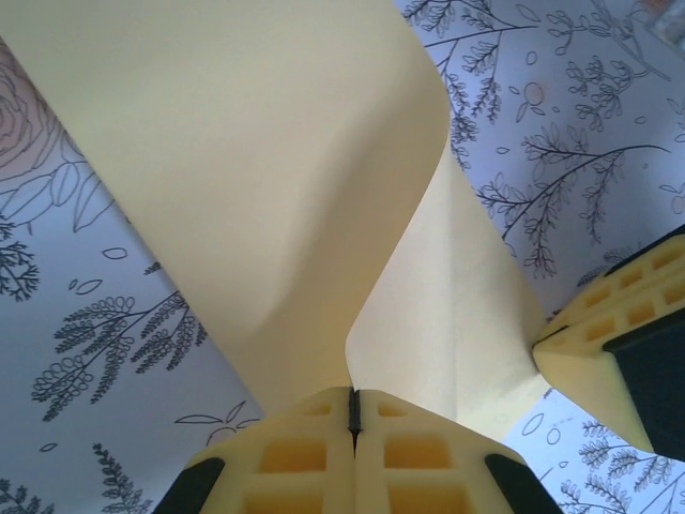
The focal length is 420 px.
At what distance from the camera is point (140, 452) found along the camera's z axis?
0.351ft

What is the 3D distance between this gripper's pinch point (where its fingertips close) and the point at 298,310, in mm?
38

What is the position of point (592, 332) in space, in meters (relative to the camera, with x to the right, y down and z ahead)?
(0.077, 0.024, 0.130)

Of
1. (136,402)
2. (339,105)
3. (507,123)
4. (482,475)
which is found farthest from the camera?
(507,123)

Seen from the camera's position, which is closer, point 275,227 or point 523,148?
point 275,227

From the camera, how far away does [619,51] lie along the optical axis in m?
0.175

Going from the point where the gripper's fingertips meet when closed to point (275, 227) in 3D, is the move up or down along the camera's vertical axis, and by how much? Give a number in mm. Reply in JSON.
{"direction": "up", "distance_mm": 43}

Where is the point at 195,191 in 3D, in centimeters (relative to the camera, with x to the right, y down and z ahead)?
(-4.1, -1.8, 11.4)

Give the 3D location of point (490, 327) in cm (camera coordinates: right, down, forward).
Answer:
(5.1, 2.4, 14.7)

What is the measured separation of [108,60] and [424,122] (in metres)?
0.094

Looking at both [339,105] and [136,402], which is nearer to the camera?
[136,402]

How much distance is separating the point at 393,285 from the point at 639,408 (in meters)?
0.076

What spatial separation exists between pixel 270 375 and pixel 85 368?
0.047 m

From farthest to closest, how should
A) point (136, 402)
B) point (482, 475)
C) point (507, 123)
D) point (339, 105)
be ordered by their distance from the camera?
point (507, 123) > point (339, 105) > point (136, 402) > point (482, 475)

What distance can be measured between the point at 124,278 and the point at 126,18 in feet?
0.226

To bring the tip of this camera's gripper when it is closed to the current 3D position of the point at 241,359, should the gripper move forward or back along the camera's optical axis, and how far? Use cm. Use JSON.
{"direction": "forward", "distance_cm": 2.3}

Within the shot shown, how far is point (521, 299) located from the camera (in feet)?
0.498

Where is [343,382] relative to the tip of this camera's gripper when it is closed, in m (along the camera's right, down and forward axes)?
(-0.003, 0.004, 0.033)

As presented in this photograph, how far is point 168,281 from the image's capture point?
4.37 inches

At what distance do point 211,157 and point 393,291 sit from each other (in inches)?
2.65

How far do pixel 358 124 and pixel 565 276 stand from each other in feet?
0.324

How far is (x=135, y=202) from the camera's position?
109 millimetres

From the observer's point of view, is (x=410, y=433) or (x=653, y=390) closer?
(x=410, y=433)

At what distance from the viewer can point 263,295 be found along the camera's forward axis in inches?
4.69

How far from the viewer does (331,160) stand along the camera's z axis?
0.128m

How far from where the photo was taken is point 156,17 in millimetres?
112

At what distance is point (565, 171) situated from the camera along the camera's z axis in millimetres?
162
